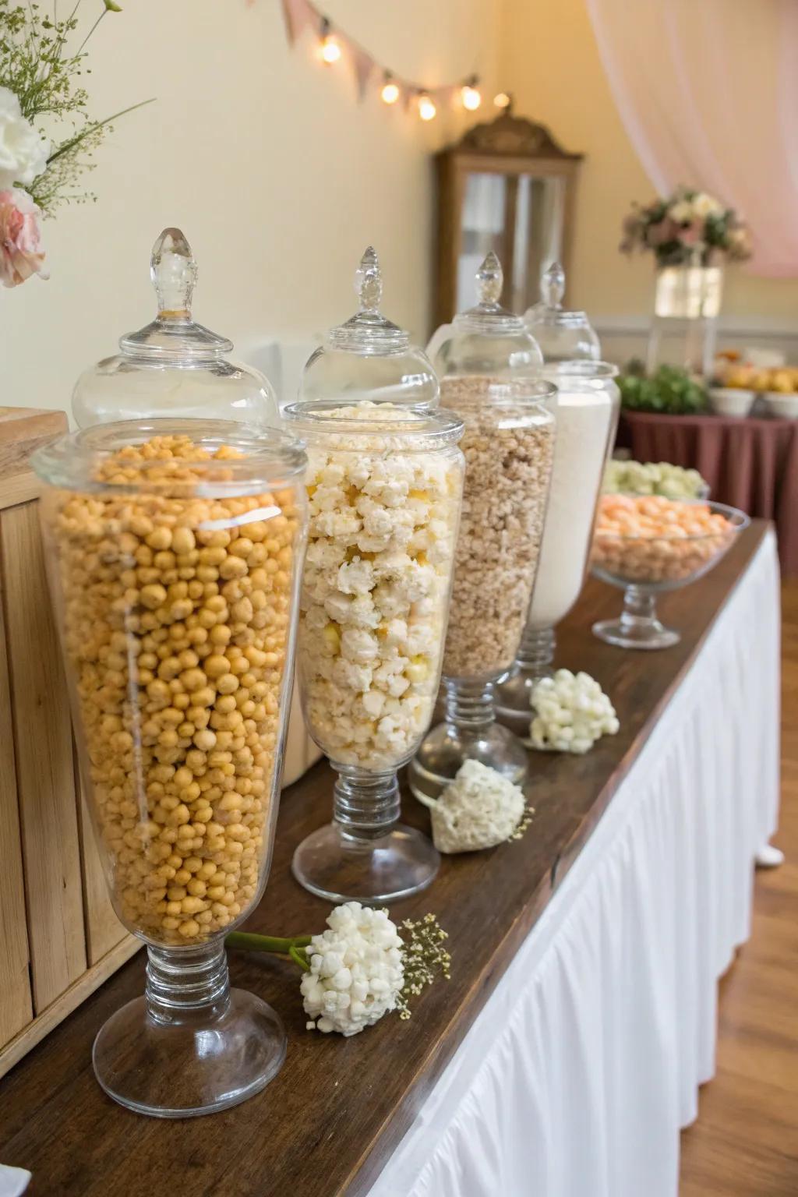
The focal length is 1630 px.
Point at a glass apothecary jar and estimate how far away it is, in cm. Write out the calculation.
Position in the image: (180, 722)
Opposite edges: (170, 420), (189, 1114)
Apparent size = sqrt((189 - 170)^2 + (1114 - 420)^2) = 694 px
Actual size: about 36.0 cm
Depth = focal length * actual size / apparent size = 1630 * 36.0 / 694 = 84.6 cm
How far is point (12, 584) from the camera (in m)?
0.879
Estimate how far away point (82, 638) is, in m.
0.833
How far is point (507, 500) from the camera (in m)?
1.136
